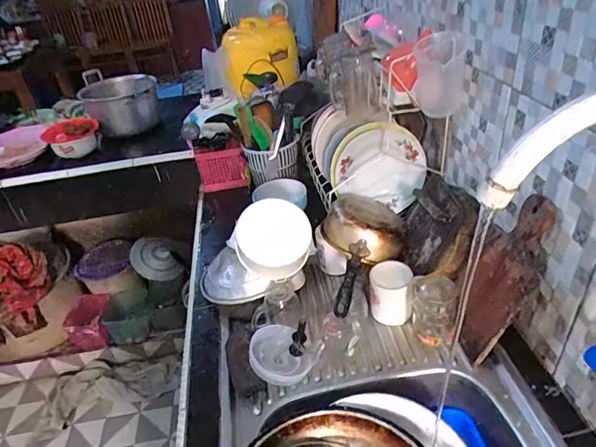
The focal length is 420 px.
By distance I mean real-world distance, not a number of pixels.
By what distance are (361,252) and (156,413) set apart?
4.277ft

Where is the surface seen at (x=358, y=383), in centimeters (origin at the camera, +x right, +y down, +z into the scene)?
(10.7, 28.3, 74.7)

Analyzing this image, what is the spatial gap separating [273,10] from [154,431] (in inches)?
83.47

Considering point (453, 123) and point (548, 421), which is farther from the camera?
point (453, 123)

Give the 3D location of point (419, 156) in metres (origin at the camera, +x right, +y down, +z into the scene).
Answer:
(0.284, -0.156, 0.983)

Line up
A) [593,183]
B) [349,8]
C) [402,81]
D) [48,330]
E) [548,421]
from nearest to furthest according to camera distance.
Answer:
1. [593,183]
2. [548,421]
3. [402,81]
4. [349,8]
5. [48,330]

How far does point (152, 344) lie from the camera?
6.227 feet

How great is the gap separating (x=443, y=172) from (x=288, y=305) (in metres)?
0.476

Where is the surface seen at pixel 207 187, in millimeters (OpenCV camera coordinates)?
(-298, -120, 1385)

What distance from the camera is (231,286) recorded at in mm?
889

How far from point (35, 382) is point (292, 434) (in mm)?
1734

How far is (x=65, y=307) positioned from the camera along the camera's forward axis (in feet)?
6.336

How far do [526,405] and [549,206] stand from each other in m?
0.319

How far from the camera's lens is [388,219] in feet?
2.830

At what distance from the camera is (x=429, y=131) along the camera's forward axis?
3.372ft

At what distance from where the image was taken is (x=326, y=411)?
65.5cm

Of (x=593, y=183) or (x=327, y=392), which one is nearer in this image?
(x=593, y=183)

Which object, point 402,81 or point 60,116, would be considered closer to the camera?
point 402,81

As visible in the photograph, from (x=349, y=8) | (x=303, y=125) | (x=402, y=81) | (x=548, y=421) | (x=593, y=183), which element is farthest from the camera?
(x=349, y=8)

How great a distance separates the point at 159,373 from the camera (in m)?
1.835

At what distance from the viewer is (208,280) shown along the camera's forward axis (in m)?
0.950

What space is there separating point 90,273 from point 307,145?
1.284 meters

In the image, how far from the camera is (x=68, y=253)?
1.991 m
